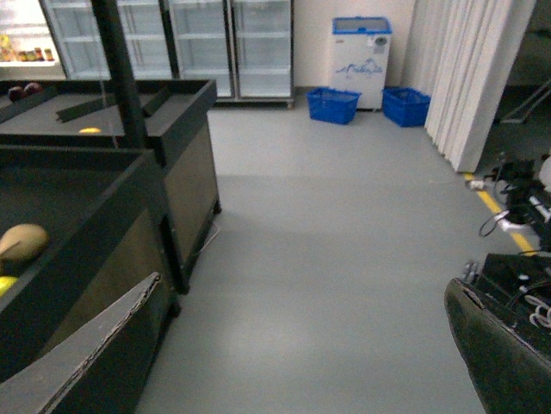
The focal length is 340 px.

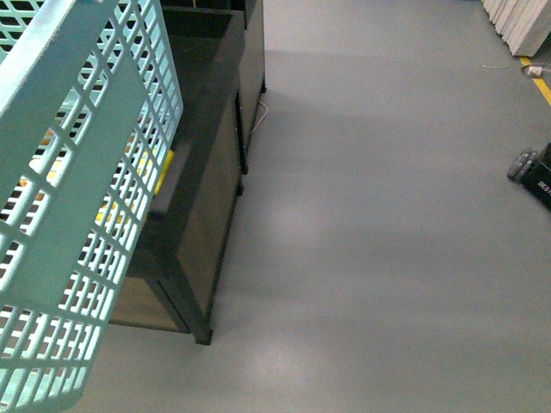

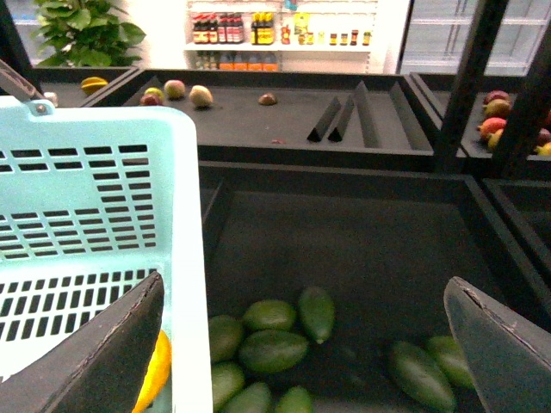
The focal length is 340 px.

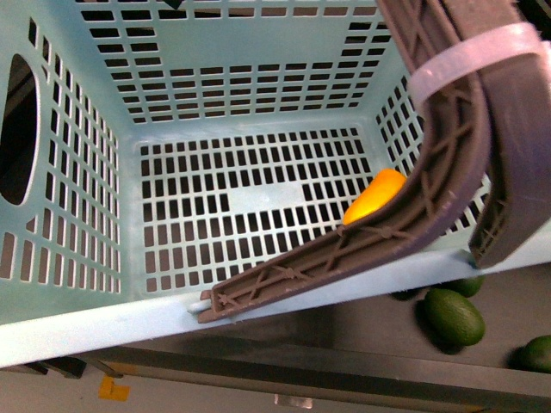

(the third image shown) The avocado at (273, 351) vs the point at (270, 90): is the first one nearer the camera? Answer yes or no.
yes
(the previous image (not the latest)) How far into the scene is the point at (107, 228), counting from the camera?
Relative to the camera, the point at (107, 228) sits at a depth of 37.6 cm.
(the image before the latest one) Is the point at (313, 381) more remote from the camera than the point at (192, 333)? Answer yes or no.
yes
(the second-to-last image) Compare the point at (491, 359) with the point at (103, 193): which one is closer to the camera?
Looking at the point at (491, 359) and the point at (103, 193), the camera sits closer to the point at (491, 359).
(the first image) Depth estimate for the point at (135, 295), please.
The point at (135, 295) is at a depth of 8.6 cm.
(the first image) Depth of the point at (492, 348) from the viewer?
The camera depth at the point at (492, 348) is 8.0 cm.
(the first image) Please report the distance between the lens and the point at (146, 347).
The distance from the camera to the point at (146, 347) is 8.8 cm.
